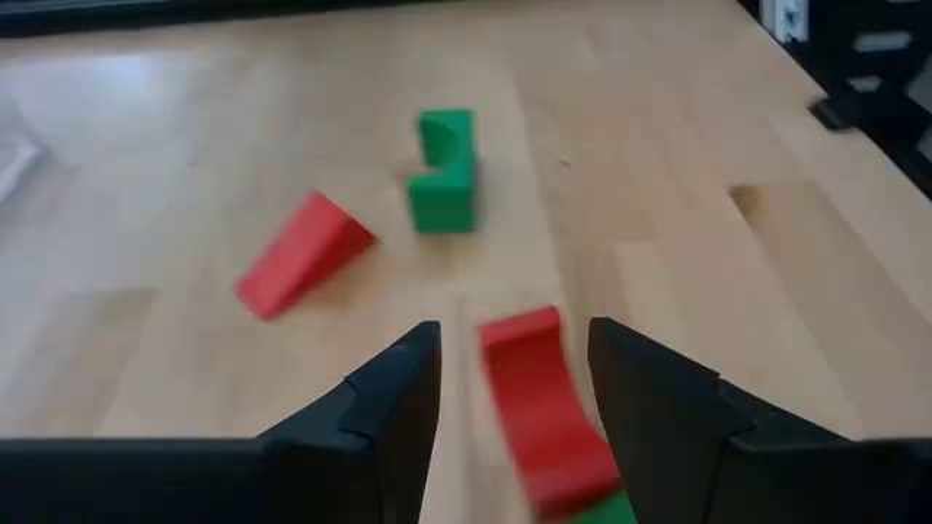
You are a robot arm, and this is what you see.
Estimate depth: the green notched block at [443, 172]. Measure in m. 0.216 m.
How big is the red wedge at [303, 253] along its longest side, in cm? 5.9 cm.
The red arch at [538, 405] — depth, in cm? 16.3 cm.
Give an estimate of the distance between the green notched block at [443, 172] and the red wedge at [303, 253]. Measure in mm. 73 mm.
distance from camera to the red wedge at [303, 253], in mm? 210 mm.
